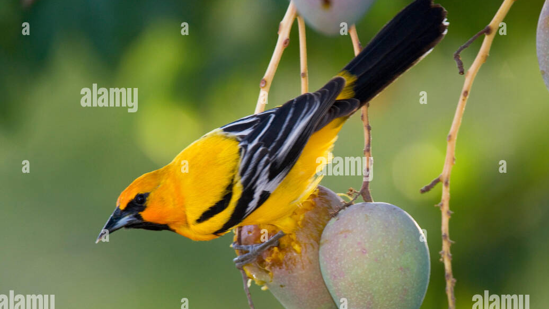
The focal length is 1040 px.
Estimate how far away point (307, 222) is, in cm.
53.1
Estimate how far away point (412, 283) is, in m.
0.471
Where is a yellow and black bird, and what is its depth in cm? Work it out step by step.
Pixel: (272, 144)
Opposite edges: (96, 241), (445, 23)
Span in the image = √((445 - 96)² + (241 - 23)²) = 411 px
Physical span ≈ 22.3 cm
Distance from the camera = focal length × physical span / span in the image = 1040 × 22.3 / 411 = 56.4 cm
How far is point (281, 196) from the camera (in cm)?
53.7
